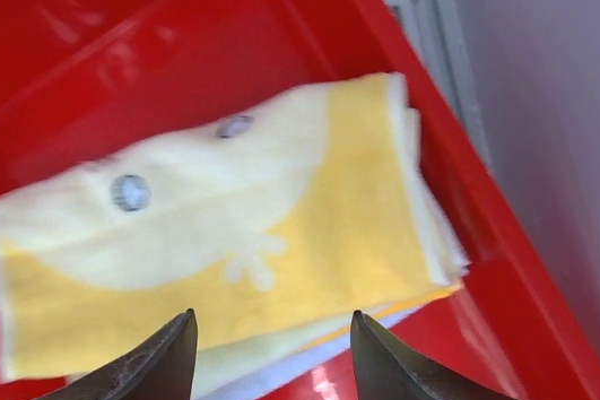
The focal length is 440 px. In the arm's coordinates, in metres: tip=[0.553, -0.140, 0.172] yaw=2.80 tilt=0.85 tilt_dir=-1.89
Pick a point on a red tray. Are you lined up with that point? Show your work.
Red tray: at (40, 81)
Where the gripper would land if lowered straight down: (278, 297)
Gap right in the picture ≈ -0.156 m
Gap up in the picture ≈ 0.139 m
Picture right, in the arm's axes = (cos(yaw), sin(yaw)) = (cos(2.80), sin(2.80)) = (-0.942, 0.335)
Picture up, in the arm's axes = (-sin(yaw), cos(yaw)) = (-0.335, -0.942)
Move = gap right * picture right + gap up * picture up = -0.156 * (-0.942, 0.335) + 0.139 * (-0.335, -0.942) = (0.100, -0.183) m
New position = tip + move = (0.553, -0.140) + (0.100, -0.183) = (0.653, -0.323) m
Length of the move = sqrt(0.100^2 + (-0.183)^2) = 0.209 m
Lined up (within 0.02 m)? 0.209 >= 0.02, so no
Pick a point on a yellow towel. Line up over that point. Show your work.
Yellow towel: at (294, 223)
Where the gripper would land if lowered straight down: (278, 297)
Gap right in the picture ≈ 0.010 m
Gap up in the picture ≈ 0.042 m
Picture right, in the arm's axes = (cos(yaw), sin(yaw)) = (cos(2.80), sin(2.80)) = (-0.942, 0.335)
Picture up, in the arm's axes = (-sin(yaw), cos(yaw)) = (-0.335, -0.942)
Move = gap right * picture right + gap up * picture up = 0.010 * (-0.942, 0.335) + 0.042 * (-0.335, -0.942) = (-0.023, -0.036) m
New position = tip + move = (0.553, -0.140) + (-0.023, -0.036) = (0.530, -0.176) m
Length of the move = sqrt((-0.023)^2 + (-0.036)^2) = 0.043 m
Lined up to begin with (within 0.02 m)? 0.043 >= 0.02, so no
